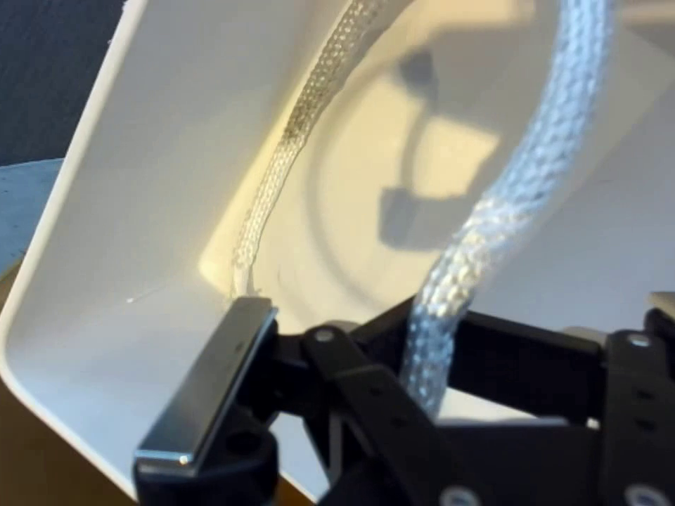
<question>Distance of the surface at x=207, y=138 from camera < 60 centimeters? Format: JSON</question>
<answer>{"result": true}</answer>
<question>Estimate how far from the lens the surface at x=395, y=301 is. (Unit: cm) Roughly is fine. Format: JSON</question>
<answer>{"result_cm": 33}</answer>
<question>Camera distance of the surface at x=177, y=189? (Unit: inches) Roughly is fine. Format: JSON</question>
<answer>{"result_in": 11}</answer>
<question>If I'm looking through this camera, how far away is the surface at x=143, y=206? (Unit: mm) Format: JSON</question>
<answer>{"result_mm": 268}</answer>
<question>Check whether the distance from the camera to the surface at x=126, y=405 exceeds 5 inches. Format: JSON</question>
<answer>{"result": true}</answer>
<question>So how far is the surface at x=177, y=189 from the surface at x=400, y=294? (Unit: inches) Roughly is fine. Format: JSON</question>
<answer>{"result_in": 6}</answer>
